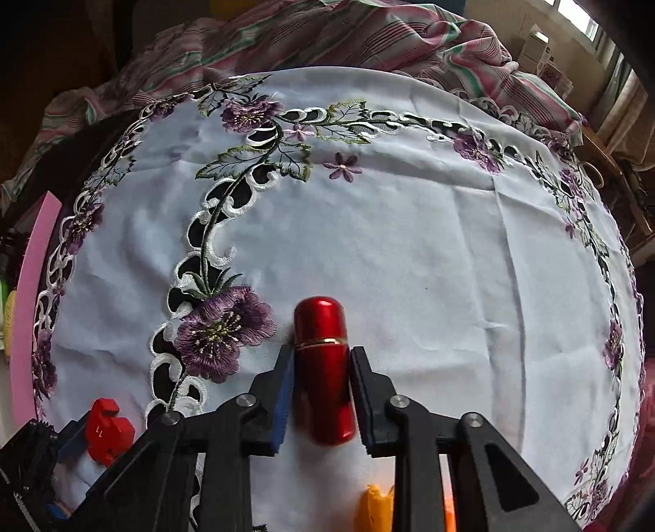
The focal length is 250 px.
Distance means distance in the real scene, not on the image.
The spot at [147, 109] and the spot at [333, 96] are 257 mm apart.
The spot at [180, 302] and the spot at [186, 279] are 15 mm apart.
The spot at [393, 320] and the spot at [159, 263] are 155 mm apart.
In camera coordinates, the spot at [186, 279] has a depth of 142 mm.
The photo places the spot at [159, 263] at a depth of 145 mm.
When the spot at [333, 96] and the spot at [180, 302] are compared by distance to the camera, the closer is the spot at [180, 302].
